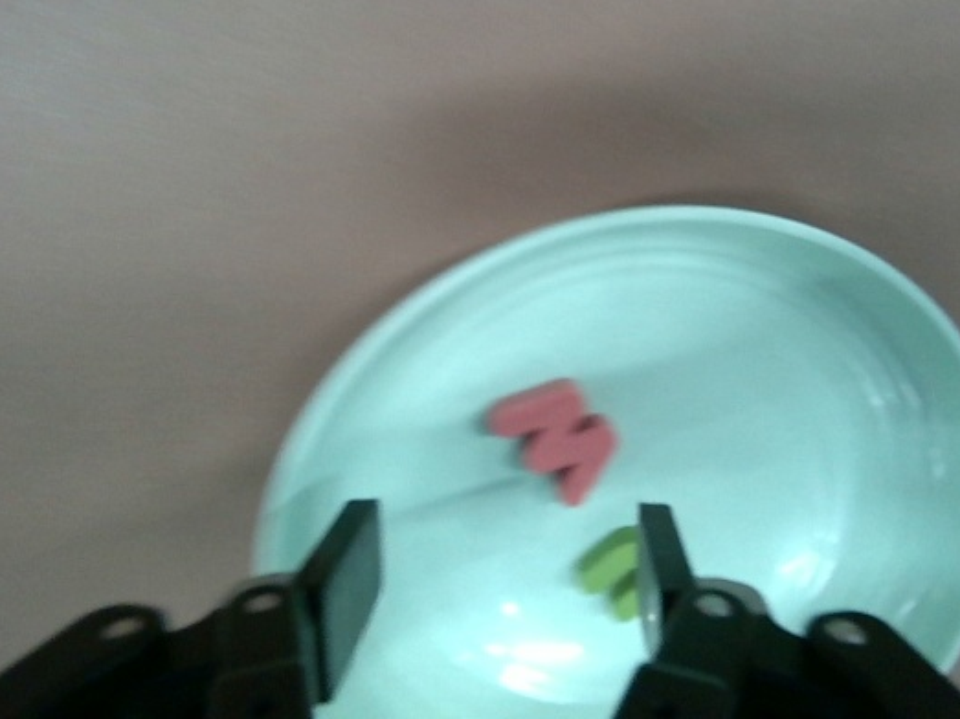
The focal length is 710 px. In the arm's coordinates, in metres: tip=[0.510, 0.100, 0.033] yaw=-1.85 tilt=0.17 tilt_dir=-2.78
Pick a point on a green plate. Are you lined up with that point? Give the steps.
Green plate: pixel (795, 318)
Where the gripper would land: (506, 472)
Offset right in the image ≈ 0.076 m
Offset up in the image ≈ 0.042 m
Image right, in the arm's axes = (cos(yaw), sin(yaw)) = (cos(-1.85), sin(-1.85)) = (-0.276, -0.961)
Image up, in the arm's axes = (-sin(yaw), cos(yaw)) = (0.961, -0.276)
Move = offset right × image right + offset up × image up = 0.076 × (-0.276, -0.961) + 0.042 × (0.961, -0.276) = (0.019, -0.085) m
Target = tip + move = (0.510, 0.100) + (0.019, -0.085) = (0.529, 0.015) m
Length of the move = √(0.019² + (-0.085)²) = 0.087 m
Lined up (within 0.02 m)? 0.087 ≥ 0.02, so no
